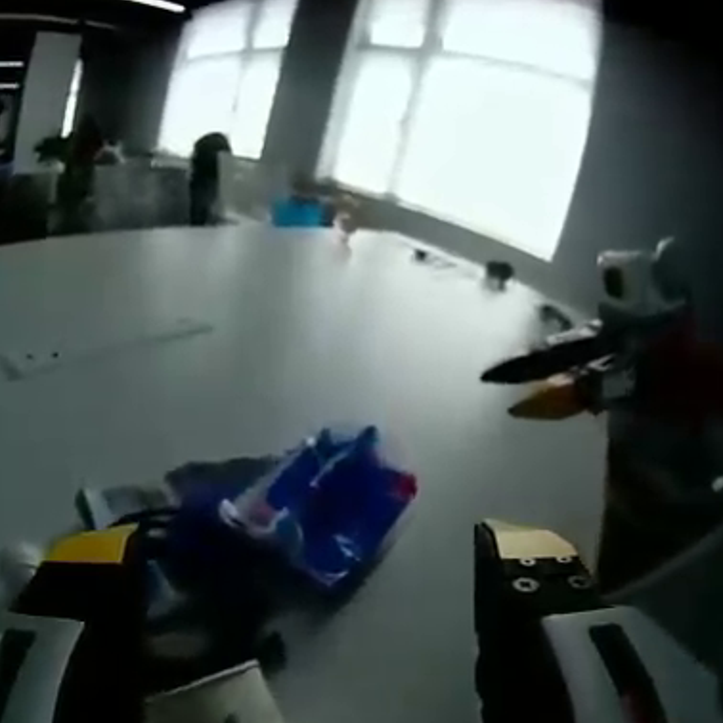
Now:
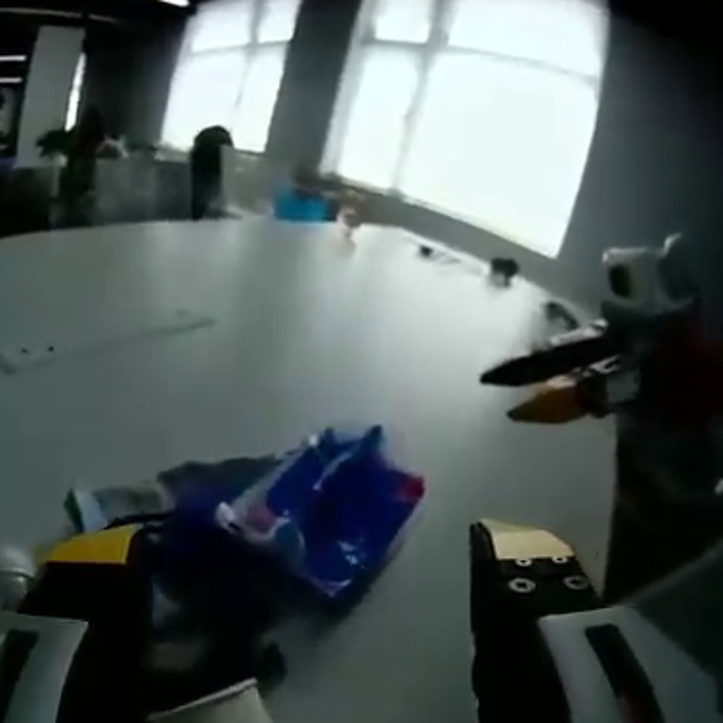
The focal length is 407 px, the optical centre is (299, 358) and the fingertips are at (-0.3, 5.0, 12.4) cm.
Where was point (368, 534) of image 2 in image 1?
[362, 529]
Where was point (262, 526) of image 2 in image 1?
[264, 521]
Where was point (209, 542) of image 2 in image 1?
[214, 536]
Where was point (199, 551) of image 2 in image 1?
[204, 545]
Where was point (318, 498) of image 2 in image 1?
[315, 494]
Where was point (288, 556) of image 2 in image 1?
[288, 549]
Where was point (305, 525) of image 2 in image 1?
[303, 519]
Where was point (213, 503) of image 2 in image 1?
[216, 501]
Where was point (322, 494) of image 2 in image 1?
[318, 490]
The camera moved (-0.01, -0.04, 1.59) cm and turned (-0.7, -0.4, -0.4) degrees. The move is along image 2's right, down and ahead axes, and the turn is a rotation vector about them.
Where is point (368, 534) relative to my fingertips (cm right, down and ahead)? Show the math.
In image 1: (362, 529)
Lens distortion: too large to triangulate
Depth ≈ 25.9 cm
Right of the camera ≈ 4.7 cm
Down from the camera ≈ 12.1 cm
From the fingertips = (right, down, depth) − fingertips = (4.7, 12.1, 25.9) − (-0.3, 5.0, 12.4) = (5.0, 7.1, 13.5) cm
If I closed now, would that point be between the fingertips? no
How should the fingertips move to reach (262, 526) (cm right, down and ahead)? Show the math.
In image 1: (264, 521)
Lens distortion: small
Without the rotation = (264, 521) rotated by (0.7, 0.4, 0.4) degrees = (266, 515)
Disparity in y = 515 − 526 = -11 px
Pixels from centre = 515 − 358 = 157 px
Depth = (focal length × move down − pixels from centre × move ahead) ÷ disparity = (407 × (-0.04) − 157 × 1.59) ÷ (-11) = (-16.28 − 249.63) ÷ (-11) = -265.91 ÷ (-11) = 24.2 cm
Right of the camera ≈ -2.3 cm
Down from the camera ≈ 10.7 cm
From the fingertips = (right, down, depth) − fingertips = (-2.3, 10.7, 24.2) − (-0.3, 5.0, 12.4) = (-2.0, 5.7, 11.8) cm
If I closed now, would that point be between the fingertips? no
